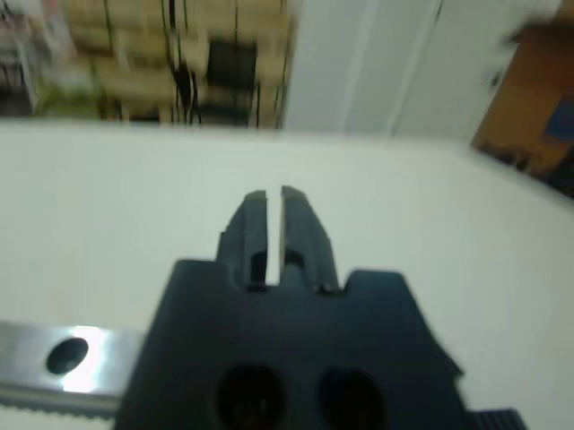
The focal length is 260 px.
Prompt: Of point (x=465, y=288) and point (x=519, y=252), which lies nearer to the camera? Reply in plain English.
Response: Comparing point (x=465, y=288) with point (x=519, y=252), the nearer to the camera is point (x=465, y=288).

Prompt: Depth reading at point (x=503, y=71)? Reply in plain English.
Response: The camera is separated from point (x=503, y=71) by 1.718 metres.

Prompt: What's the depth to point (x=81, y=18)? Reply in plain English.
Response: Measured from the camera, point (x=81, y=18) is 2.078 metres away.

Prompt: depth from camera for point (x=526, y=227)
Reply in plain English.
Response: Looking through the camera, point (x=526, y=227) is about 0.438 metres away.

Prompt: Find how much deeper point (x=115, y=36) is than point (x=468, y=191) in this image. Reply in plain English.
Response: The extra depth of point (x=115, y=36) over point (x=468, y=191) is 1.632 metres.

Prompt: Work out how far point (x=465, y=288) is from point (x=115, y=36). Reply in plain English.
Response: The distance separating point (x=465, y=288) and point (x=115, y=36) is roughly 2.891 metres.

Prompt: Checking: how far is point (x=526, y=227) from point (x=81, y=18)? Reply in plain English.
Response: A string stretched from point (x=526, y=227) to point (x=81, y=18) would measure 3.026 metres.

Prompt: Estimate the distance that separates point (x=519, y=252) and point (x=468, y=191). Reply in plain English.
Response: Point (x=519, y=252) and point (x=468, y=191) sit about 0.214 metres from each other.

